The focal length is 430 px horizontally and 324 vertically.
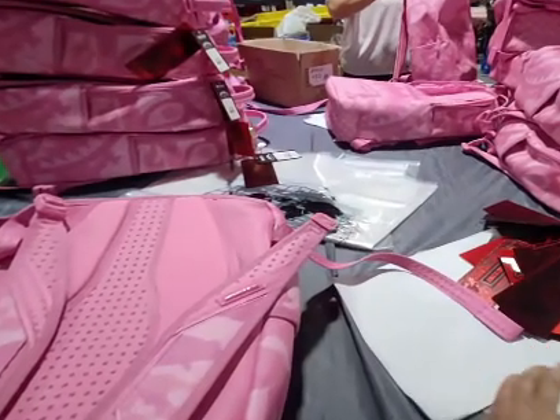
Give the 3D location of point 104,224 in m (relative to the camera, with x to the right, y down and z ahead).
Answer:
(-0.194, 0.020, 0.568)

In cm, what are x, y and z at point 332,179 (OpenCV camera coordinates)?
(11.2, -8.3, 89.1)

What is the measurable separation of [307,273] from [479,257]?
0.840 feet

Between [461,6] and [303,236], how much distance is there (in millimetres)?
1286

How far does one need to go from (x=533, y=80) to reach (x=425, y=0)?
2.028ft

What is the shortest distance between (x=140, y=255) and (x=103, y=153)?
1.677ft

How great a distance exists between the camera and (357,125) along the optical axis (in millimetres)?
985

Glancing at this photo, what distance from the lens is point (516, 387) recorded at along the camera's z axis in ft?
1.140

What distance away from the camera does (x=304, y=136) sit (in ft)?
3.705

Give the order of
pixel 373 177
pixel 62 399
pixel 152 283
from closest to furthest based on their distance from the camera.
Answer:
pixel 62 399
pixel 152 283
pixel 373 177

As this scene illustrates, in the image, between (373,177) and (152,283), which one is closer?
(152,283)

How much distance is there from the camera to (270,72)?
4.339 feet

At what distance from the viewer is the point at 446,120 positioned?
98.1 centimetres

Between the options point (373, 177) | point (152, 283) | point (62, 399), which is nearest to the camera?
point (62, 399)

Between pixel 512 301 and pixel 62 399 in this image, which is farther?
pixel 512 301

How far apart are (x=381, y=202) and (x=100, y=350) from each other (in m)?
0.521

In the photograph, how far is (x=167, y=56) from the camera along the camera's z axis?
0.845 meters

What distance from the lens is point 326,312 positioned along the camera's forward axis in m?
0.566

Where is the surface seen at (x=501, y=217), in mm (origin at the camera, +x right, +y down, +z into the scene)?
(392, 20, 704)

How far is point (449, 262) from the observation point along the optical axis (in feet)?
1.975

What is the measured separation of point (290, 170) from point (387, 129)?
27.3 centimetres

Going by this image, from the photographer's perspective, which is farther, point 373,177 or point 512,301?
point 373,177

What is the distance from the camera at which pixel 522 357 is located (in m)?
0.455
